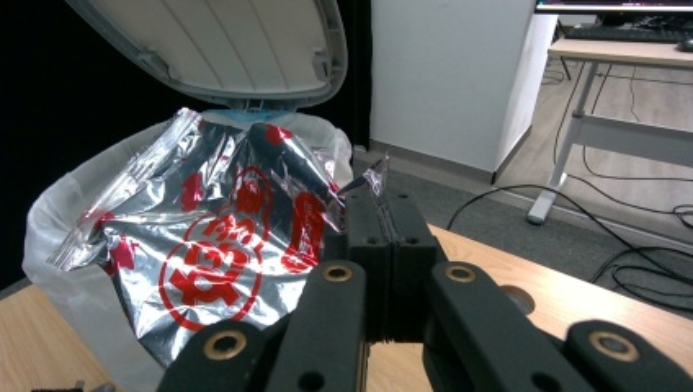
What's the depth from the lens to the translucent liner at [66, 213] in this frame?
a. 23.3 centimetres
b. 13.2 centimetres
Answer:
a
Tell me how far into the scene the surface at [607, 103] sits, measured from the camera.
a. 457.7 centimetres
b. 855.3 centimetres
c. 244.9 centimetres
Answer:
c
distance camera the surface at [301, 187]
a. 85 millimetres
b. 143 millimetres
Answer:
b
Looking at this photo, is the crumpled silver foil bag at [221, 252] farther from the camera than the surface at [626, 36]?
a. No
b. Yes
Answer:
a
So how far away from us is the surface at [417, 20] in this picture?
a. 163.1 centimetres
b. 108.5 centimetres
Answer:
a
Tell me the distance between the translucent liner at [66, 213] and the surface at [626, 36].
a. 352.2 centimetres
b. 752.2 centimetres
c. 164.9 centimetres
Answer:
c
